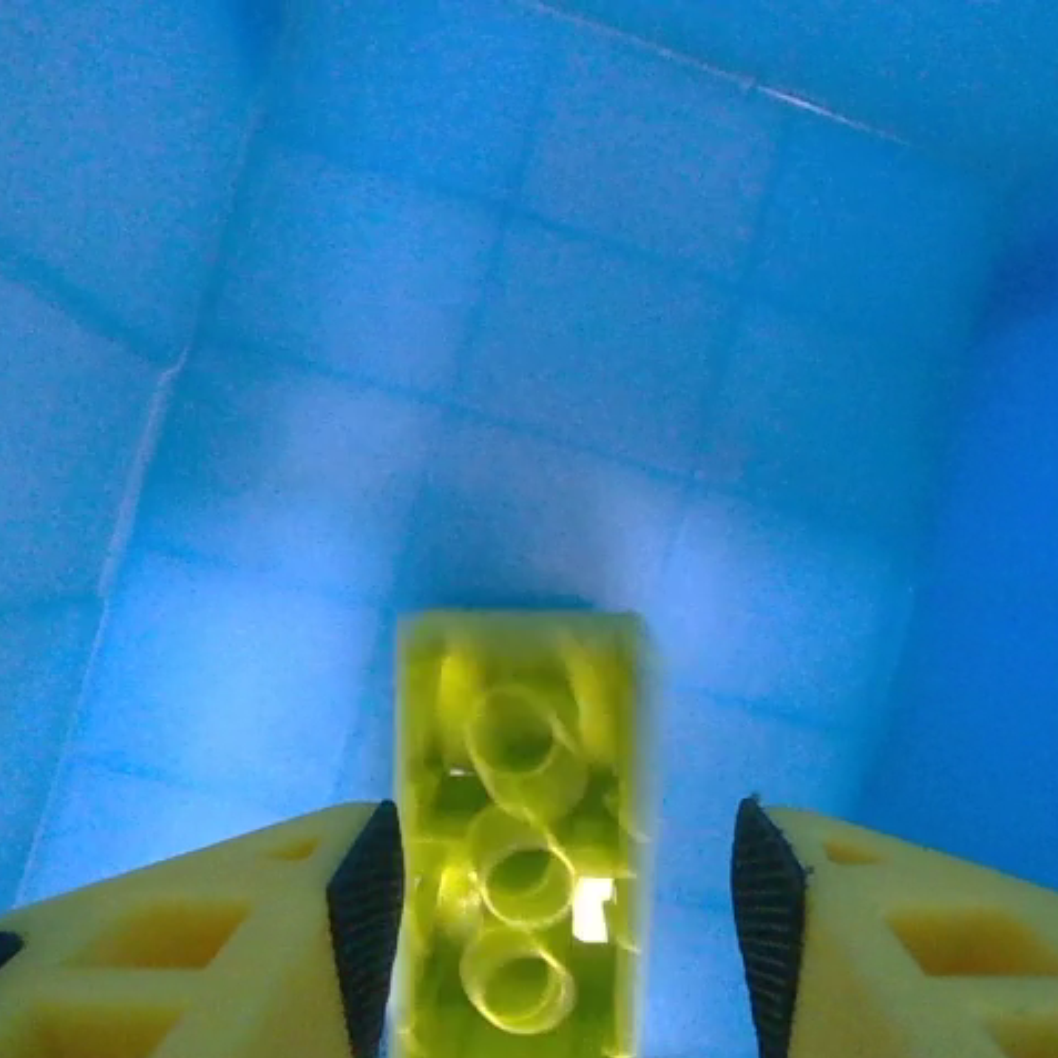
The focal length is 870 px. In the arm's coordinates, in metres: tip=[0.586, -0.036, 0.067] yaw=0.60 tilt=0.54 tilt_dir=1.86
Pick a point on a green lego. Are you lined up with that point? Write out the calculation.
Green lego: pixel (513, 868)
Going straight down, the gripper lands at: (545, 805)
Offset right in the picture ~ -0.004 m
Offset up in the picture ~ -0.008 m
Picture right, in the arm's axes = (cos(yaw), sin(yaw)) = (cos(0.60), sin(0.60)) = (0.825, 0.565)
Picture up, in the arm's axes = (-sin(yaw), cos(yaw)) = (-0.565, 0.825)
Move = offset right * picture right + offset up * picture up = -0.004 * (0.825, 0.565) + (-0.008) * (-0.565, 0.825) = (0.001, -0.009) m
New position = tip + move = (0.586, -0.036) + (0.001, -0.009) = (0.587, -0.045) m
Distance to move = sqrt(0.001**2 + (-0.009)**2) = 0.009 m
Lined up (within 0.02 m)? 0.009 < 0.02, so yes
